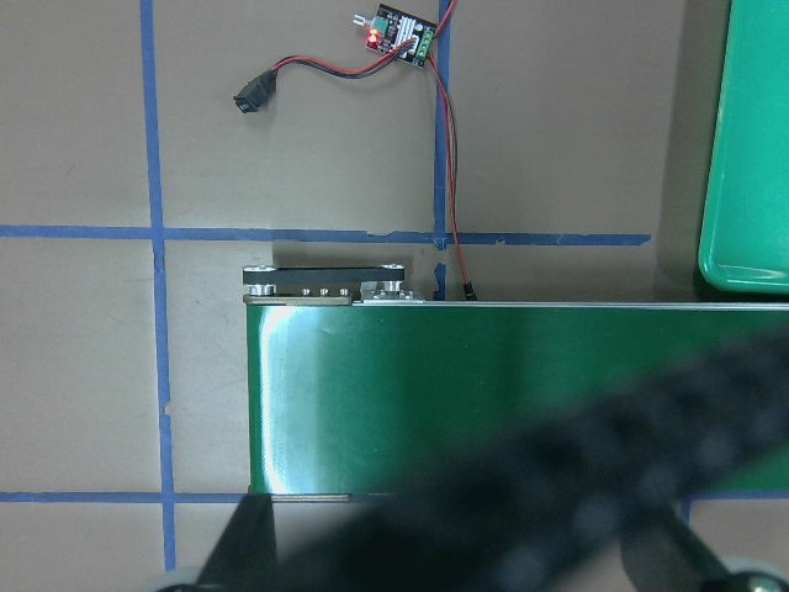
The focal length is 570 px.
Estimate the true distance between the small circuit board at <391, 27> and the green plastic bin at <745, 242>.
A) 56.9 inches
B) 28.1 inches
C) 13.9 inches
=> C
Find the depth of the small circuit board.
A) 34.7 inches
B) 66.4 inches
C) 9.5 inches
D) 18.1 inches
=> D
